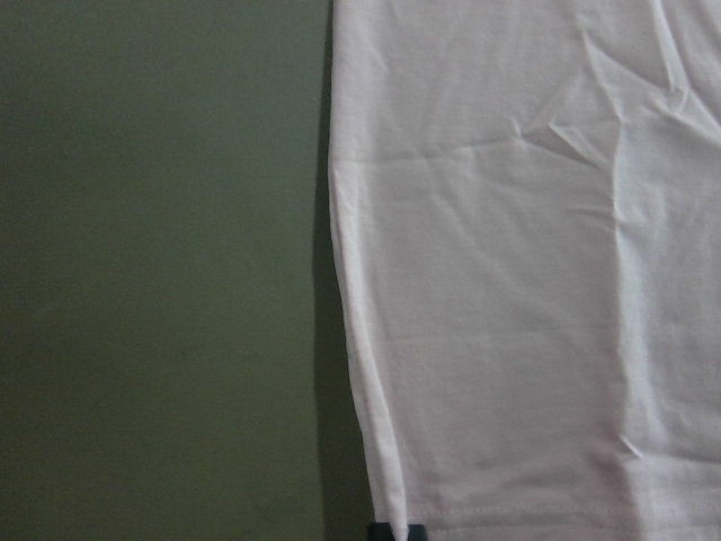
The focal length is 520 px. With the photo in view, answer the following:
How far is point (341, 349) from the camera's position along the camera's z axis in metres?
0.17

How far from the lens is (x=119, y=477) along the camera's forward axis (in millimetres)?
158

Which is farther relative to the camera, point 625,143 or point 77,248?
point 625,143

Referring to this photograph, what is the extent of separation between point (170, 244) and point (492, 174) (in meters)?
0.11

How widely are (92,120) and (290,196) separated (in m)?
0.07

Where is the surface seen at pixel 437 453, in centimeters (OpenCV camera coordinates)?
(2.5, 5.9, 17.2)

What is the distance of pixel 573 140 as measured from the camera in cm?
19.0

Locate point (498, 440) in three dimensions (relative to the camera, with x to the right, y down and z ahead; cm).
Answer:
(4.6, 5.6, 17.5)

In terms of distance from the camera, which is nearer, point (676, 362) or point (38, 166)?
point (38, 166)

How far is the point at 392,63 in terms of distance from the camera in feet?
0.60

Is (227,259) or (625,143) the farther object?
(625,143)

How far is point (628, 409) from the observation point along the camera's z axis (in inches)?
7.18

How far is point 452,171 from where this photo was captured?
0.598 ft

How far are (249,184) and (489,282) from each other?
0.09 metres

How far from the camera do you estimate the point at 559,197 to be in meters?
0.19

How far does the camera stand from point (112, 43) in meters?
0.17

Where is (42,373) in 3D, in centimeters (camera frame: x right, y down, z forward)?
(-9.6, 3.0, 15.7)

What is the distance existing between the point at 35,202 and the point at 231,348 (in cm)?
7.5

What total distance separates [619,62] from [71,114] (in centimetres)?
19.2

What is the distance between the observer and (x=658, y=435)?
0.18 m

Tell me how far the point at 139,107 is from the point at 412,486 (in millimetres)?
151
